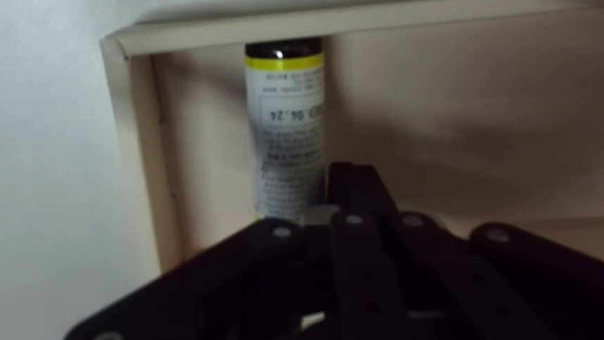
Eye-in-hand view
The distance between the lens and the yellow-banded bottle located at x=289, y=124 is 6.1 in.
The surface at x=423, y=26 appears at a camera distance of 6.6 in.
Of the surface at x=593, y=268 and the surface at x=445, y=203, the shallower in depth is the surface at x=593, y=268.
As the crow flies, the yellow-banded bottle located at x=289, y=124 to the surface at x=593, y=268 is 3.3 in.
